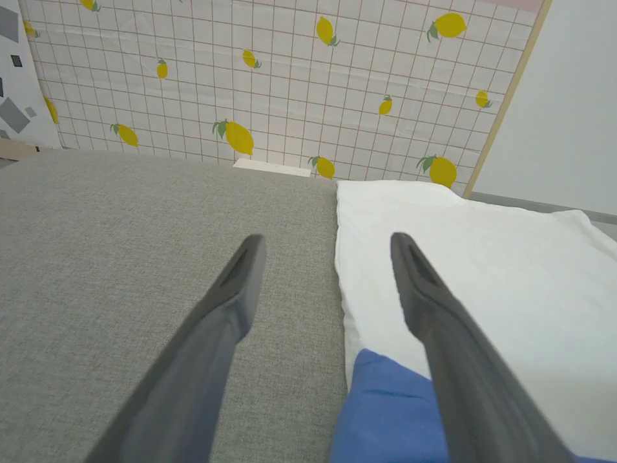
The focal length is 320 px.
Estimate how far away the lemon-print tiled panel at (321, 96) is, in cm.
88.0
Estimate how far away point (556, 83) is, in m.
0.865
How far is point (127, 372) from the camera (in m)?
0.175
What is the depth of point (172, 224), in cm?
29.2
